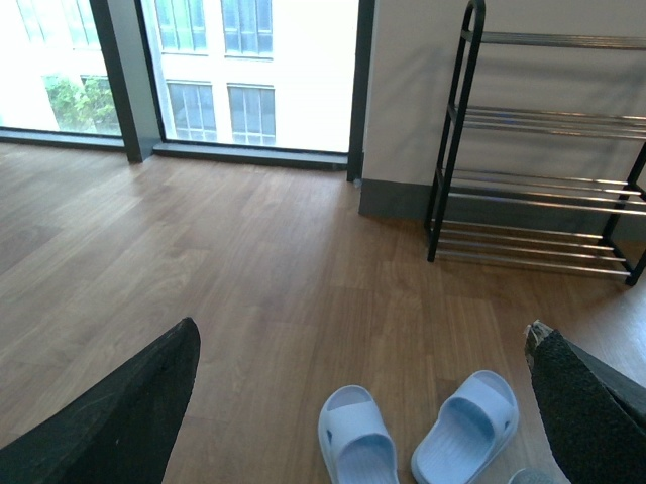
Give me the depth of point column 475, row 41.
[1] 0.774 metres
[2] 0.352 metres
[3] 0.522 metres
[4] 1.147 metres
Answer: 1
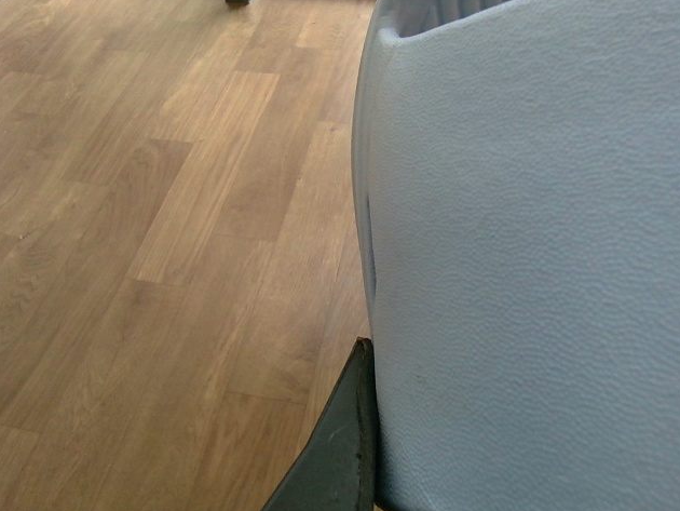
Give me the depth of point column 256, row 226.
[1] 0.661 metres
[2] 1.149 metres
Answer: 1
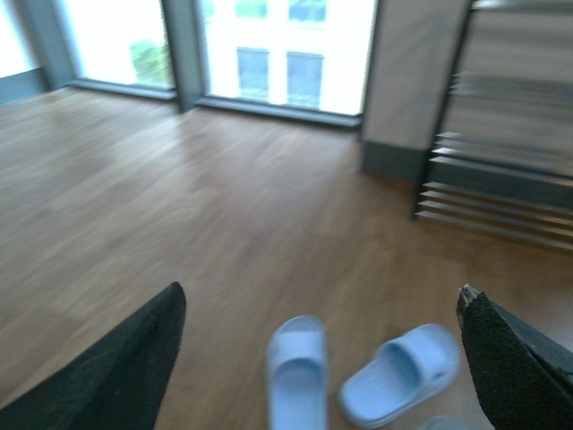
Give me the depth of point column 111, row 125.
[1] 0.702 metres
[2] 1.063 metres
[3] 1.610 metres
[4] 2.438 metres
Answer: 3
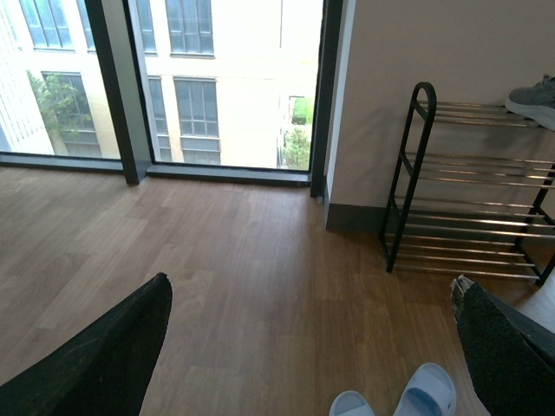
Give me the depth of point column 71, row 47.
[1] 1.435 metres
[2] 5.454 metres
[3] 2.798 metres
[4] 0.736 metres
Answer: 1
